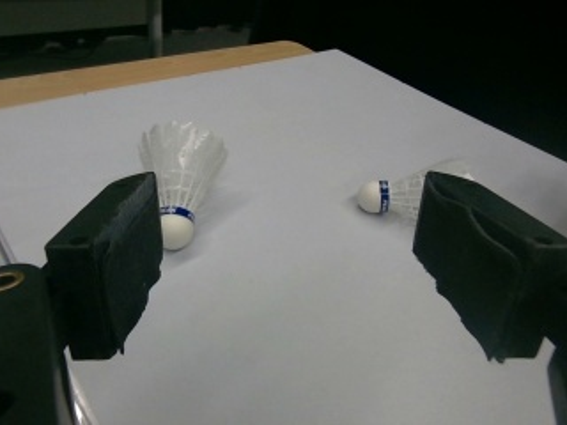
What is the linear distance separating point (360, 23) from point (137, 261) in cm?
108.5

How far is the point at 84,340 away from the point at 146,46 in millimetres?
2344

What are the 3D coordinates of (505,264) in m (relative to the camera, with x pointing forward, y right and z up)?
(0.077, 0.043, -0.010)

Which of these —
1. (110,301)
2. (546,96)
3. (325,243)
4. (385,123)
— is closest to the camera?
(110,301)

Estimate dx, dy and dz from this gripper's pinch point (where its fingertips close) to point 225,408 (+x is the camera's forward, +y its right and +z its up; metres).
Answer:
(0.072, -0.032, -0.093)

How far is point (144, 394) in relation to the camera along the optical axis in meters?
0.180

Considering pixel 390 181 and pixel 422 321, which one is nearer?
pixel 422 321

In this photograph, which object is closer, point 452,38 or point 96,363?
point 96,363

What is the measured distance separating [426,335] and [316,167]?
0.176m

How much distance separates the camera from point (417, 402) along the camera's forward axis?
208mm

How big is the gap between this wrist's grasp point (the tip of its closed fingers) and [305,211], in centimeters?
19.7

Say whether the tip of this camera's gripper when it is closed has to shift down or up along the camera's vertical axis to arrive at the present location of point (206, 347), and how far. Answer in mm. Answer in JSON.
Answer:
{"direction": "down", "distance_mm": 71}

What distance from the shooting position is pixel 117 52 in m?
1.982

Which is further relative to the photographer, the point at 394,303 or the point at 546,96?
the point at 546,96

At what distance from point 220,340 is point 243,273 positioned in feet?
0.166

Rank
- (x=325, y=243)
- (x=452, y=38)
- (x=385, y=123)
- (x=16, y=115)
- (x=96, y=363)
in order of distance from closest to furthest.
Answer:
1. (x=96, y=363)
2. (x=325, y=243)
3. (x=16, y=115)
4. (x=385, y=123)
5. (x=452, y=38)

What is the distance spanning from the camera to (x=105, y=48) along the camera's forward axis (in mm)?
1986

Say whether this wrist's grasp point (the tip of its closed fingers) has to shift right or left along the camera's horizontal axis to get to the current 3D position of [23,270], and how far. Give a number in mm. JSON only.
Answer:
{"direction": "left", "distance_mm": 52}

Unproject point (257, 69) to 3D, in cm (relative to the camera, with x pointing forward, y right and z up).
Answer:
(50.6, -3.4, 18.8)

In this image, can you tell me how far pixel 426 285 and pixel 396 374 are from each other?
78mm

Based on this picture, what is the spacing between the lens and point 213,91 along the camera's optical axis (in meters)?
0.432

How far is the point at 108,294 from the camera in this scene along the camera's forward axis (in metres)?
0.072

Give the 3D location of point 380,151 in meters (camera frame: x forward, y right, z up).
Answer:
(0.406, 0.100, 0.064)

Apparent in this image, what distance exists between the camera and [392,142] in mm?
427

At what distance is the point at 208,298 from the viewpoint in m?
0.228

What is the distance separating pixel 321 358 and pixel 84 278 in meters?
0.172

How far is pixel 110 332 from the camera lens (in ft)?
0.242
